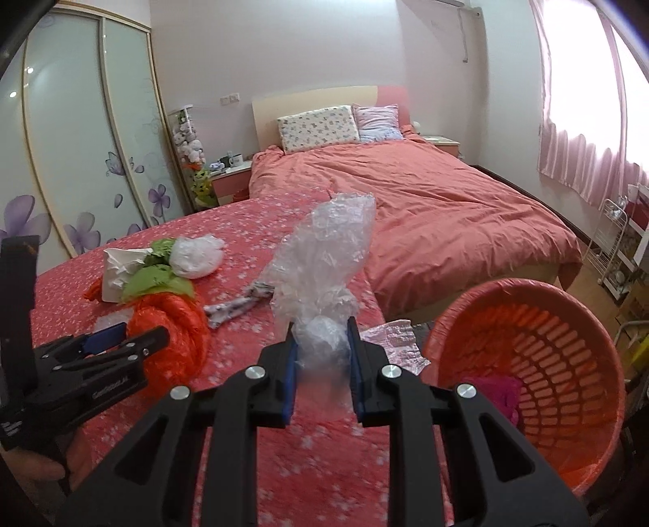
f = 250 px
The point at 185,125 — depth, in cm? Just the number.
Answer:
173.0
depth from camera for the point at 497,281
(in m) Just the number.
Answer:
0.245
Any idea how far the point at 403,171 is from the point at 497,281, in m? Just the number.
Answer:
1.246
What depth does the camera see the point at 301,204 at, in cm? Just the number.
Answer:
45.2
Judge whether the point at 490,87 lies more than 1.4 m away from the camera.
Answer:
Yep.
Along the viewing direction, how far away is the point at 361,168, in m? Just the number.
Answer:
1.453
